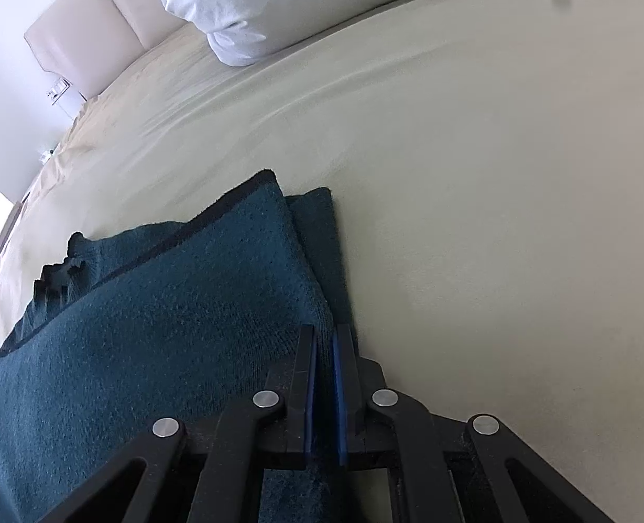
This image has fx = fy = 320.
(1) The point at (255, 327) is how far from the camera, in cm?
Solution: 12.9 cm
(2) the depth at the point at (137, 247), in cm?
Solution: 19.1 cm
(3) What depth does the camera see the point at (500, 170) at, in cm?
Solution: 13.0 cm
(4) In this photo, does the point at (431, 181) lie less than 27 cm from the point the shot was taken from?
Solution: Yes
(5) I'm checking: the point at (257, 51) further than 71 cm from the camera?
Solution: No
